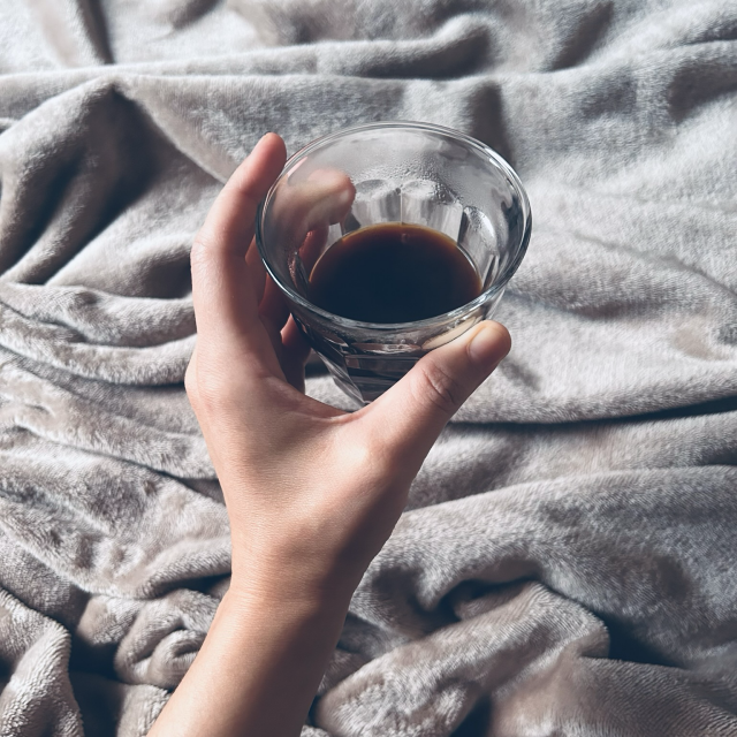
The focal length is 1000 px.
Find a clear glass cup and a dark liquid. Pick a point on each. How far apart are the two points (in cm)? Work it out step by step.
Clear glass cup: pixel (392, 195), depth ≈ 34.2 cm
Dark liquid: pixel (394, 275), depth ≈ 31.7 cm
Offset across the image ≈ 3.0 cm
Depth offset = 34.2 - 31.7 = 2.5 cm
Total distance = sqrt(offset across the image^2 + depth offset^2) = sqrt(3.0^2 + 2.5^2) = 3.9 cm
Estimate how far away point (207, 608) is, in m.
0.343
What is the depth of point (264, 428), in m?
0.299
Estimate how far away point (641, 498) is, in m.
0.337
